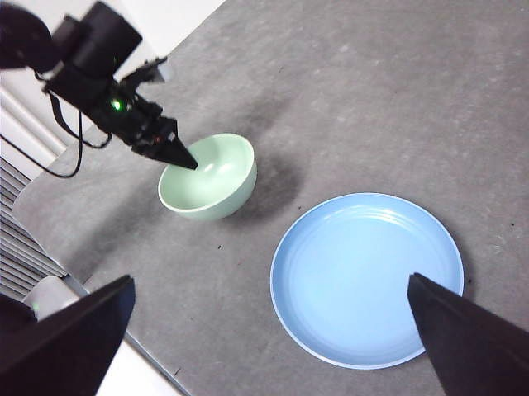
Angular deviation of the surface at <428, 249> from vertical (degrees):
62 degrees
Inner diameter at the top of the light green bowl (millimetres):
132 mm
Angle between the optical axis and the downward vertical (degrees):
41 degrees
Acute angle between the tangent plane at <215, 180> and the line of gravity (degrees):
71 degrees
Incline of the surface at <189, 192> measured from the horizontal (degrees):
46 degrees
